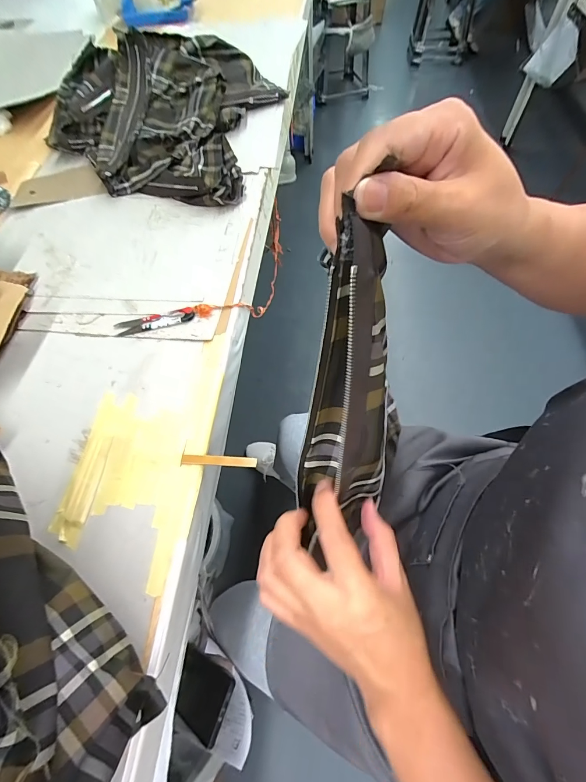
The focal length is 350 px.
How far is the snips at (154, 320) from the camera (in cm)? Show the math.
Opposite edges: (116, 330), (195, 312)
Physical span ≈ 10.8 cm
Span in pixels = √((195 - 116)² + (330 - 312)²) = 81 px
Distance = focal length × physical span / span in pixels = 350 × 10.8 / 81 = 46.7 cm
